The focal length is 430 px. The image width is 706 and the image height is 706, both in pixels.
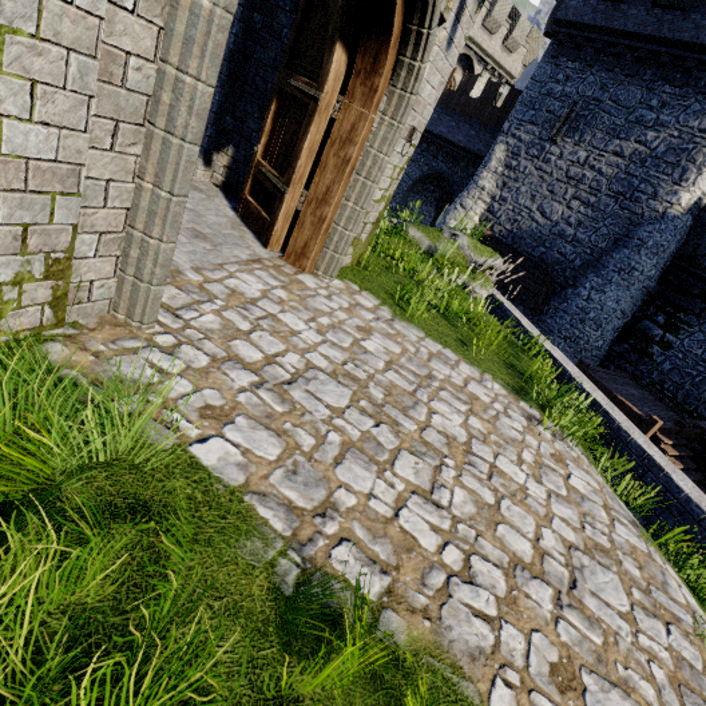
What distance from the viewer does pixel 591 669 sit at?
2.61 metres

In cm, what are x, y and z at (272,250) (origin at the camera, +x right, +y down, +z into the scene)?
(-117, -147, 627)

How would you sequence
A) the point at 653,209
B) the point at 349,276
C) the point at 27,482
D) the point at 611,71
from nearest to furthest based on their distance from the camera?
the point at 27,482 < the point at 349,276 < the point at 653,209 < the point at 611,71

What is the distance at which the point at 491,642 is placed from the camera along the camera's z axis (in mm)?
2464

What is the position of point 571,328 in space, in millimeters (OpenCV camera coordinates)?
(9387, -1024, 18353)

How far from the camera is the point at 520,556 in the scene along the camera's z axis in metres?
3.20

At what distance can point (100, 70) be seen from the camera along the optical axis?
95.6 inches

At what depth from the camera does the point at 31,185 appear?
2.39 m

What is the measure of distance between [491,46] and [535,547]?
3588 cm

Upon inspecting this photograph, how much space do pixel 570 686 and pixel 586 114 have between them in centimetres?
2271

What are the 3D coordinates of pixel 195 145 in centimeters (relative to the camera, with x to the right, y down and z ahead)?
(-105, -138, 291)

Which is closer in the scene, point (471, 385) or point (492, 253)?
point (471, 385)

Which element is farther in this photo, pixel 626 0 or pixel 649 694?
pixel 626 0

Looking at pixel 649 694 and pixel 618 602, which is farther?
pixel 618 602

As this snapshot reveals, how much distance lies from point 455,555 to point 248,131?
716 centimetres

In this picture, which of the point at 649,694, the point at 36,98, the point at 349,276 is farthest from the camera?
the point at 349,276

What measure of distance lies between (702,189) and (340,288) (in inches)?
681

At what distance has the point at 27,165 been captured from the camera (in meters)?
2.32

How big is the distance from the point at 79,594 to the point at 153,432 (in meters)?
1.11

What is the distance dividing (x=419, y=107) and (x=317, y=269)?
2683 mm

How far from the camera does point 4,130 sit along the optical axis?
216cm

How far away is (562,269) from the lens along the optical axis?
19.6 metres

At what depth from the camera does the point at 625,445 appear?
6.95 m
